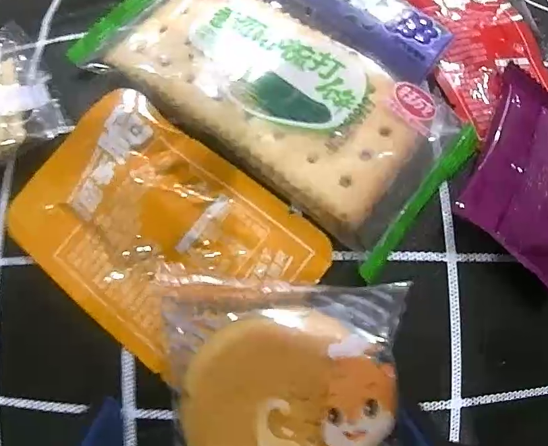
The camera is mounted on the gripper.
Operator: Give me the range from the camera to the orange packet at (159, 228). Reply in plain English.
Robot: Relative to the camera, the orange packet at (159, 228) sits at a depth of 4.4 in.
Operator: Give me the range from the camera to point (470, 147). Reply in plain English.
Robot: Relative to the camera, point (470, 147) sits at a depth of 4.9 in.
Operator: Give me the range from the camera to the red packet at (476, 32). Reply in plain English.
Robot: Relative to the camera, the red packet at (476, 32) sits at a depth of 5.6 in.
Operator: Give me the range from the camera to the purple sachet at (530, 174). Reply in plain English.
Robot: Relative to the camera, the purple sachet at (530, 174) sits at a depth of 4.8 in.
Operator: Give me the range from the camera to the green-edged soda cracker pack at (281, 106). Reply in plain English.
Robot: Relative to the camera, the green-edged soda cracker pack at (281, 106) sits at a depth of 4.6 in.
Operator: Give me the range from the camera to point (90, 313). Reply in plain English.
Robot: Relative to the camera, point (90, 313) sits at a depth of 4.2 in.
